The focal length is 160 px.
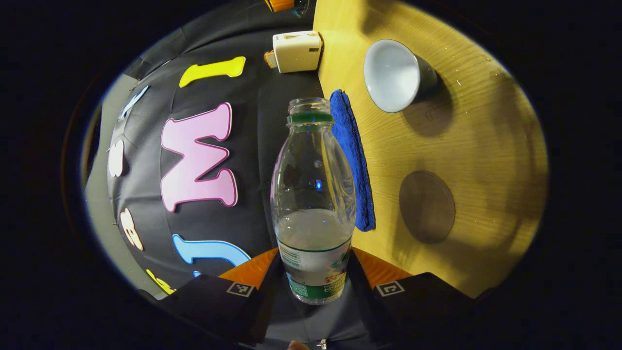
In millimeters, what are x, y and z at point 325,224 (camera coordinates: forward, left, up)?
(85, -6, -30)

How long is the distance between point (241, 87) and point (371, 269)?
2.006 ft

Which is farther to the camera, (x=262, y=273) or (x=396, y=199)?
(x=396, y=199)

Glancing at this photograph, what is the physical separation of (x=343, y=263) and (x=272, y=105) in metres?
0.50

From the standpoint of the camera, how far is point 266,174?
0.43 m

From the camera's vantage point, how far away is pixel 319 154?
8.5 cm

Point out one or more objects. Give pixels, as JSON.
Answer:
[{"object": "water bottle", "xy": [313, 194]}]

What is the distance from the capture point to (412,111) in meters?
0.13

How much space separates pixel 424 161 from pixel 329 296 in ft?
0.57

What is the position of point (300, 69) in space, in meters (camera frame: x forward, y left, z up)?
(0.460, 0.053, 0.469)

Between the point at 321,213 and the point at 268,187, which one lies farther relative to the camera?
the point at 268,187

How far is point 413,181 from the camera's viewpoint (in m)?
0.16

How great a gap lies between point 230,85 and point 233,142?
25.7 centimetres

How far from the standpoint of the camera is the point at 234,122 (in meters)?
0.41

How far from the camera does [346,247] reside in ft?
0.31

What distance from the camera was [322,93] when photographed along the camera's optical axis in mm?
490

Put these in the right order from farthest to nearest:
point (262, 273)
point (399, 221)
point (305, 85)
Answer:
point (305, 85)
point (399, 221)
point (262, 273)

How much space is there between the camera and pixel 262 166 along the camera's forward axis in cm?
43.2
